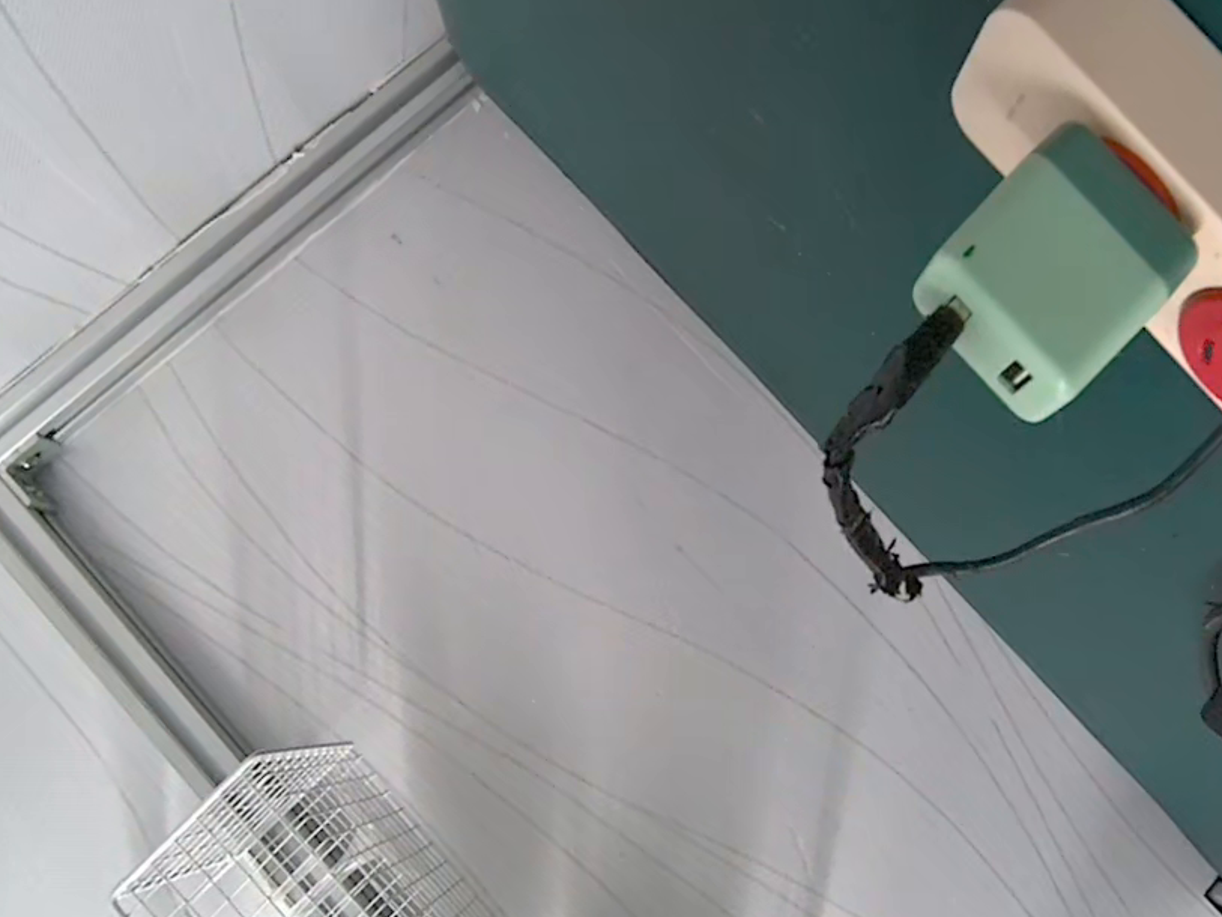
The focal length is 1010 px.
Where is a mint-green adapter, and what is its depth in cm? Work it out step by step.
Pixel: (1067, 257)
Edge pixels: (983, 201), (1125, 344)
Apparent span = √((1125 − 983)² + (344 − 201)²) = 202 px
True span ≈ 4.1 cm
Distance from the camera = focal length × true span ÷ apparent span = 1010 × 4.1 ÷ 202 = 20.5 cm
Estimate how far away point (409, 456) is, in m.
0.670
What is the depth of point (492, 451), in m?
0.673
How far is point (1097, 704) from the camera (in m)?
0.545
